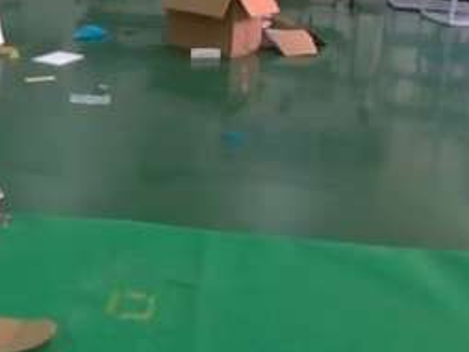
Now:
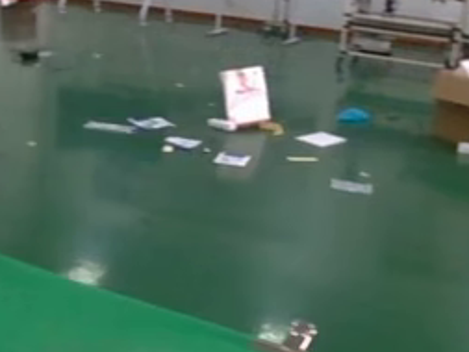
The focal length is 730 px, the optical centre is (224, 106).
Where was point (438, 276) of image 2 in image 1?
[176, 170]
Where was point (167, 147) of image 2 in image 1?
out of view
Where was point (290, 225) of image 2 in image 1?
[32, 143]
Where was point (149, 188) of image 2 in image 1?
out of view
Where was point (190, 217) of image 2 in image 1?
out of view
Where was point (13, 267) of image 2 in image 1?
out of view
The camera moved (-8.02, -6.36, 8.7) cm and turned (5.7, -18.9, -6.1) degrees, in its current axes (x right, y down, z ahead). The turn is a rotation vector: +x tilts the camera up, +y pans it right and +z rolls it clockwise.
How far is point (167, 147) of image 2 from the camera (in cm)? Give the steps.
Match in image 1: out of view, so can't triangulate
Depth by eye ≈ 398.4 cm
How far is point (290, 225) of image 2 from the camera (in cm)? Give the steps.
Match in image 1: (32, 143)
Lens distortion: small
With the camera's turn undone = (32, 143) rotated by (-5.7, 18.9, 6.1) degrees = (270, 207)
Parallax in x = 270 − 290 = -20 px
Pixels from centre = 270 − 224 = 46 px
Depth = (focal length × move right − pixels from centre × move ahead) ÷ parallax = (730 × (-8.02) − 46 × 8.7) ÷ (-20) = (-5854.6 − 400.2) ÷ (-20) = -6254.8 ÷ (-20) = 312.7 cm
